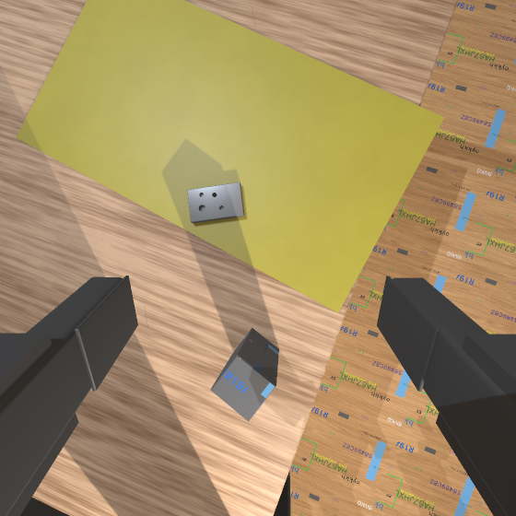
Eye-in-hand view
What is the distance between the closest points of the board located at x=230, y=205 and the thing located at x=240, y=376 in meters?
0.12 m
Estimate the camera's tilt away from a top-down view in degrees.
6°
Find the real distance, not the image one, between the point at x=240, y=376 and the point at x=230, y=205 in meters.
0.18 m
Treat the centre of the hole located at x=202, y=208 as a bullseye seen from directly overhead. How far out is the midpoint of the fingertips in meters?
0.11 m
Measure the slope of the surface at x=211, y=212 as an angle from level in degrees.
0°
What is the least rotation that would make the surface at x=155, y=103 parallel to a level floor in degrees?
0°
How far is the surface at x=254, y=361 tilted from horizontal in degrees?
90°
